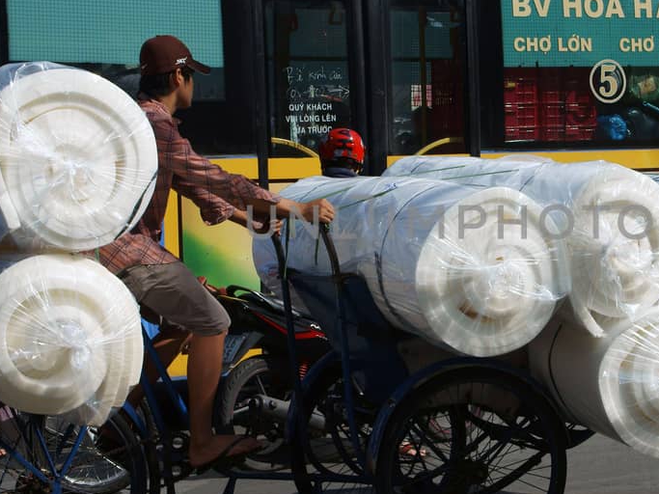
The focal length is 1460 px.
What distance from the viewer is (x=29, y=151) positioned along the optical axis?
4601 millimetres

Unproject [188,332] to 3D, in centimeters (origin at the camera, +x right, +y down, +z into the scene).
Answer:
(-52, 31, 546)

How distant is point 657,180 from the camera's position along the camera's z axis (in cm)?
523

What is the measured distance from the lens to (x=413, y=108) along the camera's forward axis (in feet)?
27.3

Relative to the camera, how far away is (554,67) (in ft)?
28.2

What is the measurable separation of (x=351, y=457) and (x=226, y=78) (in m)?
3.09

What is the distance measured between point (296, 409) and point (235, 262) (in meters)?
2.51

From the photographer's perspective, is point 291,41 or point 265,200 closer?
point 265,200

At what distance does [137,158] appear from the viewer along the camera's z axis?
4.75m

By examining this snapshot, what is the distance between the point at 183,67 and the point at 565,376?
1826 mm

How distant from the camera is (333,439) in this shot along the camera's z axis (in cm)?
558

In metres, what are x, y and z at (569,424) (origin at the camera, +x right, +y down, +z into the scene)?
(0.91, 0.67, 5.50)

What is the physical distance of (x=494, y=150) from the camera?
27.8ft

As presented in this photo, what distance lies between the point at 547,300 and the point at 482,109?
12.3ft

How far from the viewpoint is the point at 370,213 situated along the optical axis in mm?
5160

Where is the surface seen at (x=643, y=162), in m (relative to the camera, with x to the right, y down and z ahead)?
(1.92, -0.52, 8.80)

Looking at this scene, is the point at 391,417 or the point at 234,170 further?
the point at 234,170

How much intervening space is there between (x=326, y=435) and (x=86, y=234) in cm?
141

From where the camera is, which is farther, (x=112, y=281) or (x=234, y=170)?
(x=234, y=170)

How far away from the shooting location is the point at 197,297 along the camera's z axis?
5270 millimetres

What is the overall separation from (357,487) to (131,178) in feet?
4.94
